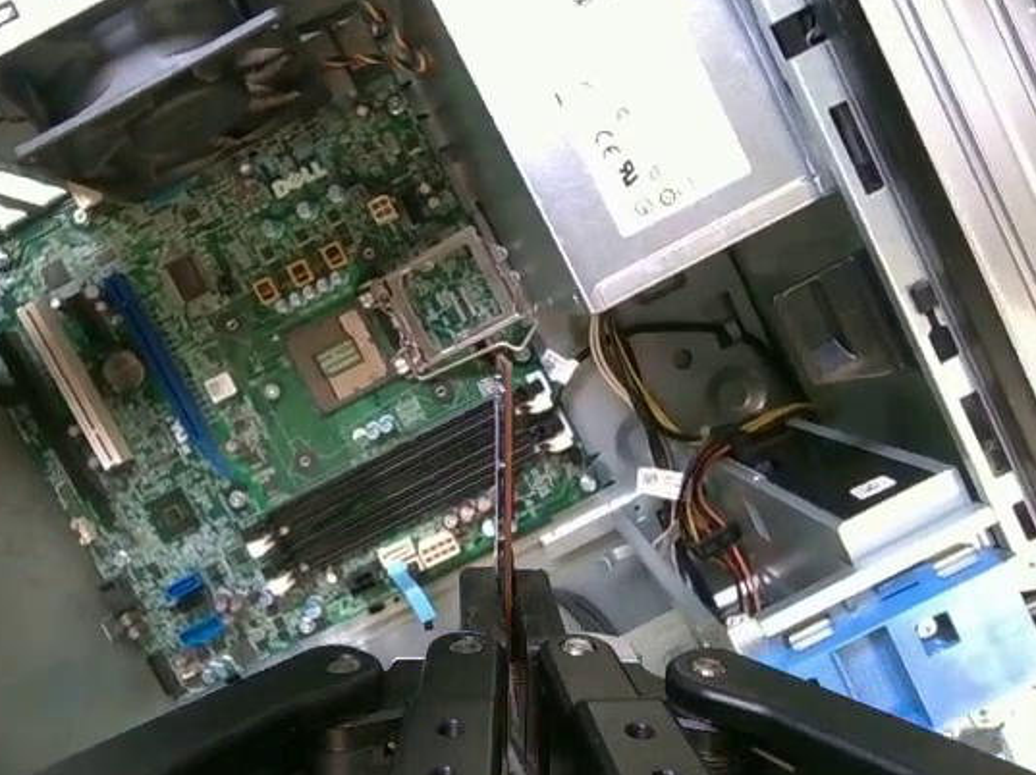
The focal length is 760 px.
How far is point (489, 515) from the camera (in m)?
0.375
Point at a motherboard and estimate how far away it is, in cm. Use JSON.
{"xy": [242, 369], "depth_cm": 37.2}
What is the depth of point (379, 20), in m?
0.295
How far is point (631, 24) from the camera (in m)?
0.219
